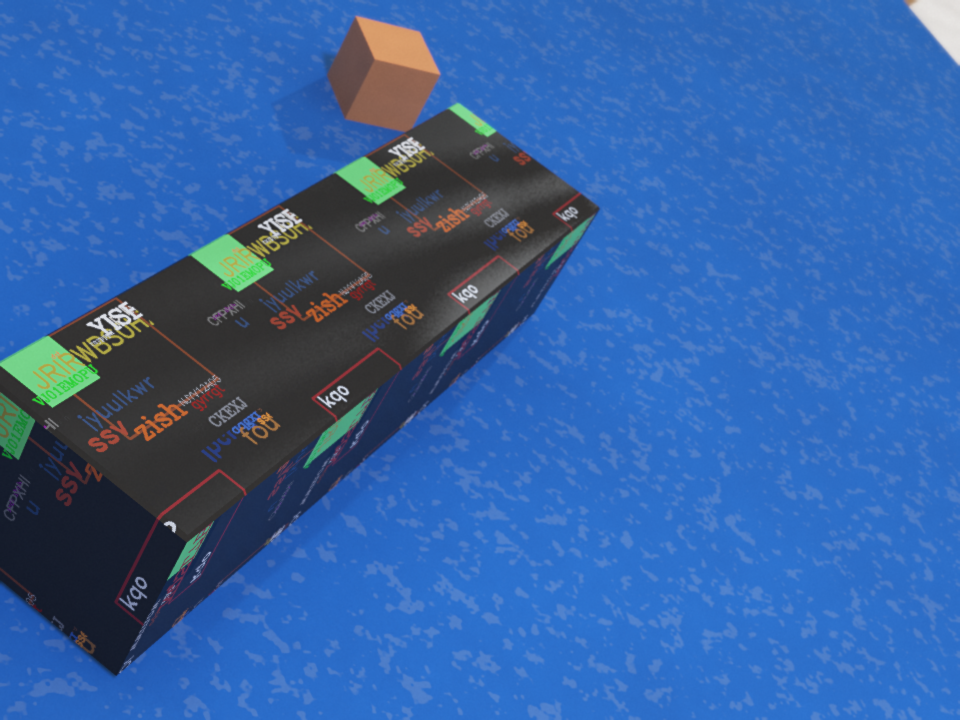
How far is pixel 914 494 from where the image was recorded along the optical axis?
0.505 metres

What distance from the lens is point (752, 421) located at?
1.619ft

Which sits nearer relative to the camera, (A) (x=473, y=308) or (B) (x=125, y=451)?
(B) (x=125, y=451)

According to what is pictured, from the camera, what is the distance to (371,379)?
35.6 cm

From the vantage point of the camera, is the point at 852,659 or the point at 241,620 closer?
the point at 241,620

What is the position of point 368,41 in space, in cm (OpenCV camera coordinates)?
(-3.4, -9.6, 50.8)

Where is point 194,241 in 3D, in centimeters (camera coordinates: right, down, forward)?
(-7.4, -3.1, 43.4)

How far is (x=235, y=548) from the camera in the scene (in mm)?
338

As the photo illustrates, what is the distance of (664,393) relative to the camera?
0.483 m

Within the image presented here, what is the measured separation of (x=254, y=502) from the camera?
325mm

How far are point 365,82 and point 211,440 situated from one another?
21.2cm

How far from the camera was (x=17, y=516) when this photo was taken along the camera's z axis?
0.316 m

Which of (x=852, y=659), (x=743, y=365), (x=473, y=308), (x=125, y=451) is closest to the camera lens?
(x=125, y=451)

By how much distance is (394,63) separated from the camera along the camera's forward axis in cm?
50.5

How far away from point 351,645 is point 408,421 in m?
0.077

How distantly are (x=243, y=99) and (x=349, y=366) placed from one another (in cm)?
16.6

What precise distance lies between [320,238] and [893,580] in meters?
0.193
